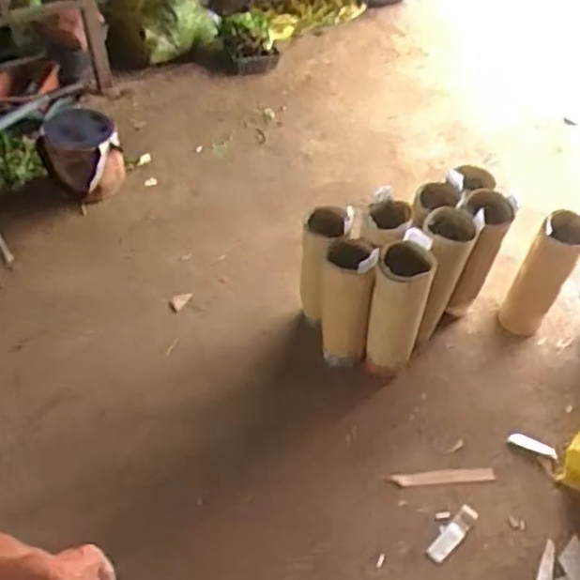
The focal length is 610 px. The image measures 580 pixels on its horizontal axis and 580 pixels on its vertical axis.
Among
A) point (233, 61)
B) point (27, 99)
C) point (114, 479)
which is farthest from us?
point (233, 61)

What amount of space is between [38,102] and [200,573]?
1729 mm

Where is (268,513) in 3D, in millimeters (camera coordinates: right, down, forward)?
(-54, 575, 1558)

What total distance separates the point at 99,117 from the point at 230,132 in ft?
1.85

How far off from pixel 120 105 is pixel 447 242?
1.76 metres

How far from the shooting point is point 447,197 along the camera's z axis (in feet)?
5.18

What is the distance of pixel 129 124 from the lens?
2.65 meters

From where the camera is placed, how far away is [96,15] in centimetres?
258.0

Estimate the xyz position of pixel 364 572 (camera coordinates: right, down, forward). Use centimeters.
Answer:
(17.8, 67.2, 144.5)

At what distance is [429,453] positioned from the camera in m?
1.67

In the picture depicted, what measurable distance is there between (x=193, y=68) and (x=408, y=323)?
5.669 ft

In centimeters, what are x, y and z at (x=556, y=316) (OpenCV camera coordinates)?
(84.8, 8.5, 193.4)

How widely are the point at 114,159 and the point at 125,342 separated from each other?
75.7 centimetres

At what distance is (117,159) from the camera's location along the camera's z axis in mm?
2253

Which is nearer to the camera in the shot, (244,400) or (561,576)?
(561,576)

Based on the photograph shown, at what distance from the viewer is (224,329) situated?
189.4 cm

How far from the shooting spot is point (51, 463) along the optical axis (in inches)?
63.82

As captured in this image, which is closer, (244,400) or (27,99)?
(244,400)

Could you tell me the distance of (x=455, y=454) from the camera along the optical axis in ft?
5.47

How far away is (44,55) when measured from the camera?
8.469ft

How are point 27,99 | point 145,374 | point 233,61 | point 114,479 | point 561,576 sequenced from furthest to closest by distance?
point 233,61 → point 27,99 → point 145,374 → point 114,479 → point 561,576

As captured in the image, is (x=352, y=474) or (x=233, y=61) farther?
(x=233, y=61)

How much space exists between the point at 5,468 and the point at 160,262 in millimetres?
795
